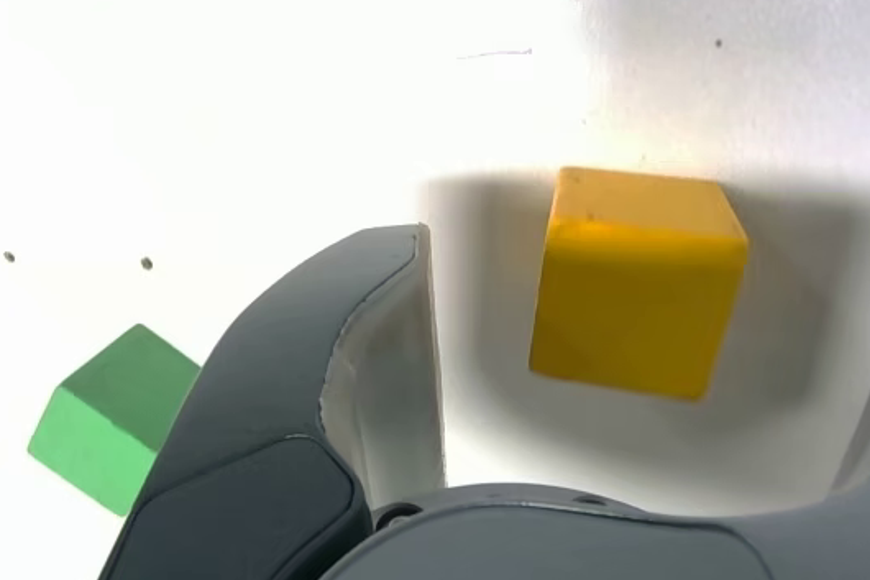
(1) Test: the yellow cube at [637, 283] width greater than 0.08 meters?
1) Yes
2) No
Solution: 2) No
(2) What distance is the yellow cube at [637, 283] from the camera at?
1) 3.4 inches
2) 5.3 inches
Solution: 2) 5.3 inches
